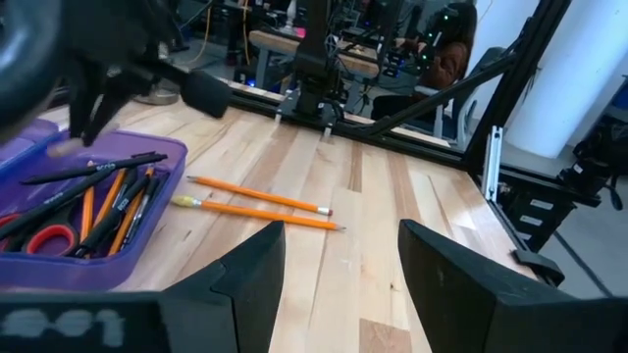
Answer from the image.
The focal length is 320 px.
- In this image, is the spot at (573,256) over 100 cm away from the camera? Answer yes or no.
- yes
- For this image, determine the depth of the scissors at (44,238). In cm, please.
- 26.7 cm
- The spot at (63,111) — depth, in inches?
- 19.1 in
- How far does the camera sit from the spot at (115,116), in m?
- 0.264 m
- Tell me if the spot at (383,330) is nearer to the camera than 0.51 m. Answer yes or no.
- yes
